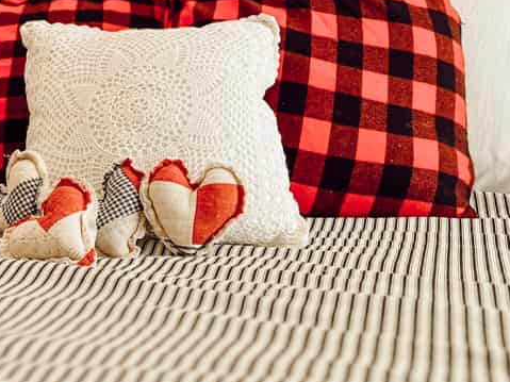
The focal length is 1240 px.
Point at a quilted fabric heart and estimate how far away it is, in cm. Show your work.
Position in the image: (191, 204)
Edge pixels: (143, 206), (244, 202)
Apparent span = sqrt((244 - 143)^2 + (206 - 202)^2) = 101 px
Actual span ≈ 14.9 cm
Depth = focal length * actual span / apparent span = 1240 * 14.9 / 101 = 182.9 cm
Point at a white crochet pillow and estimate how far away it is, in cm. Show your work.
Position in the image: (165, 109)
Edge pixels: (27, 62), (282, 149)
Apparent span = sqrt((282 - 27)^2 + (149 - 62)^2) = 269 px
Actual span ≈ 42.6 cm
Depth = focal length * actual span / apparent span = 1240 * 42.6 / 269 = 196.4 cm
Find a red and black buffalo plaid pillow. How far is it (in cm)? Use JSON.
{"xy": [359, 85], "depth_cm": 212.6}
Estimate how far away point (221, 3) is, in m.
2.231
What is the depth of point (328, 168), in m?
2.088
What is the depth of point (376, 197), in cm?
208.1
